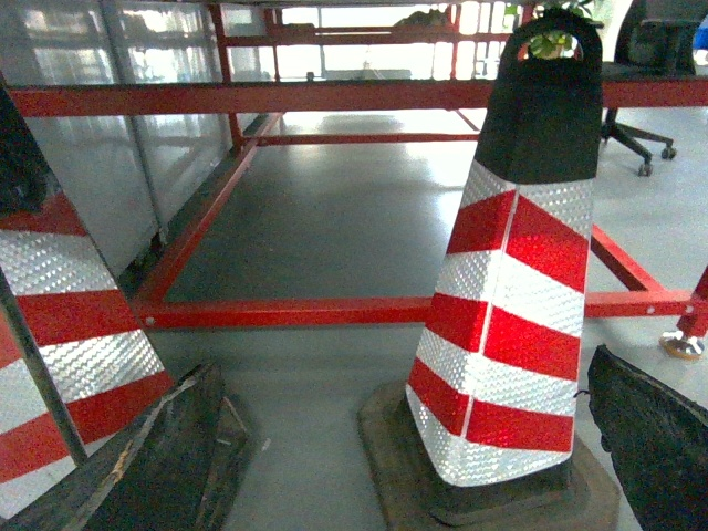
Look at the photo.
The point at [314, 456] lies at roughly 0.758 m from the camera.
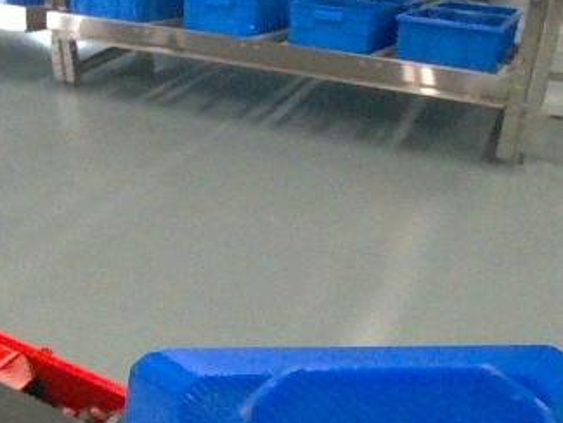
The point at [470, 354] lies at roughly 0.071 m from the camera.
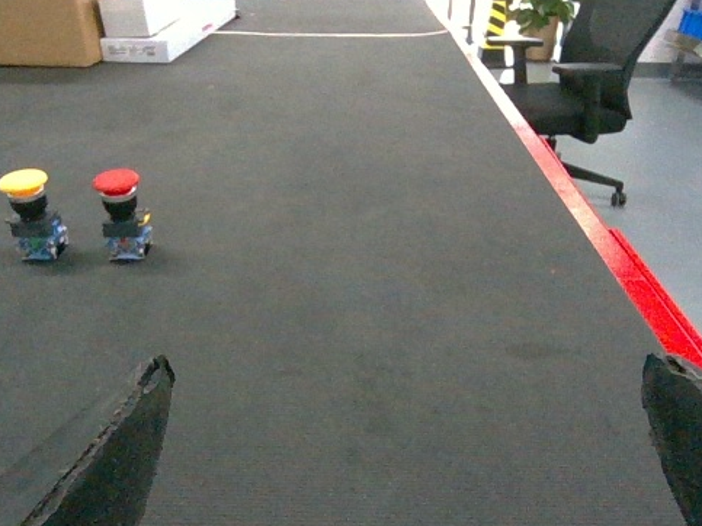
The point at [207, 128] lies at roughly 0.843 m from the camera.
